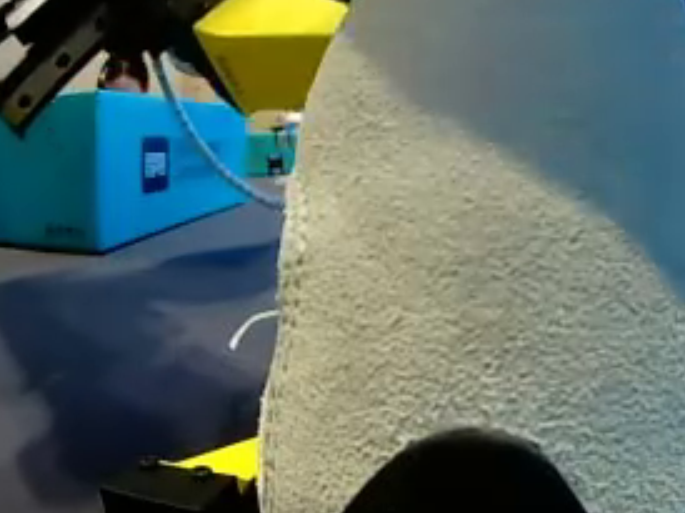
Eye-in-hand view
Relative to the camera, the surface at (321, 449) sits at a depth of 0.07m.
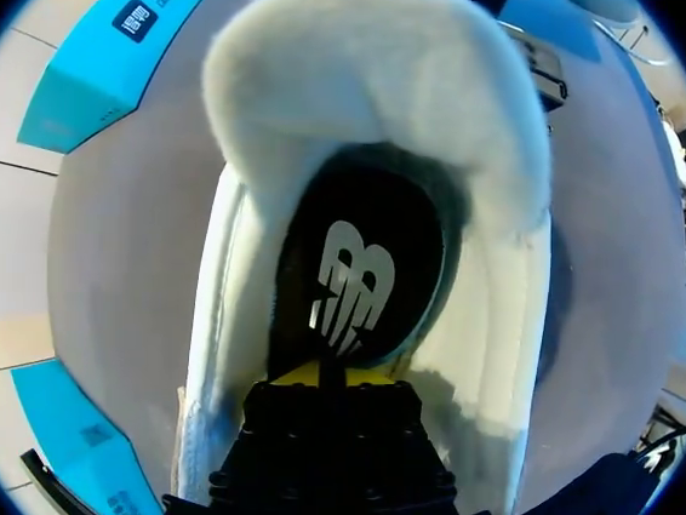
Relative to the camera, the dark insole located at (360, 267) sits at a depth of 0.10m.
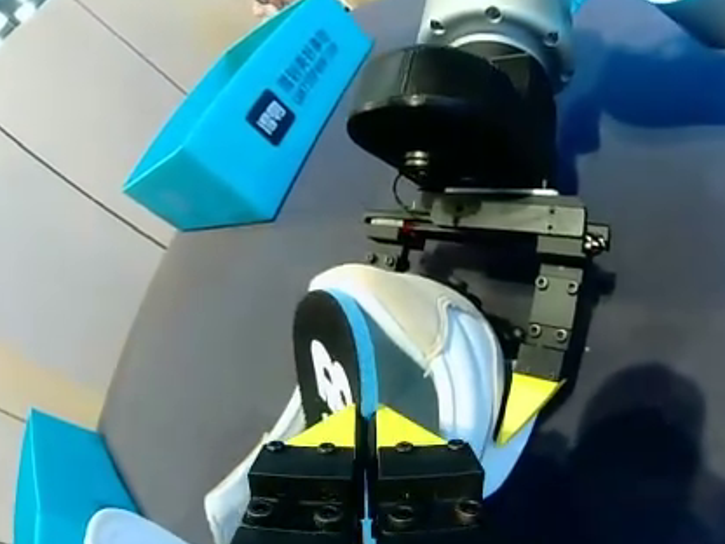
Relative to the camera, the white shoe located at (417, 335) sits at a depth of 0.11m.
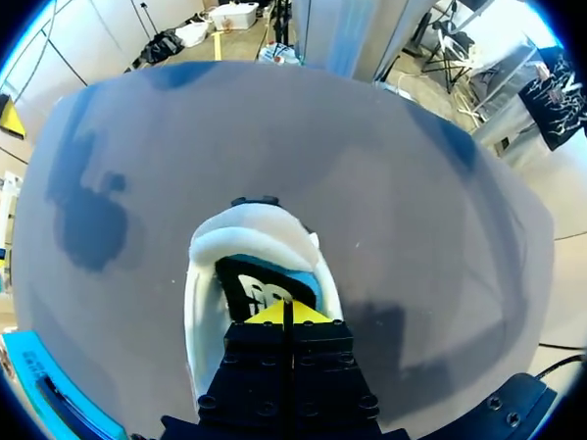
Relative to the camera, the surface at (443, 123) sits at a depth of 0.23m.
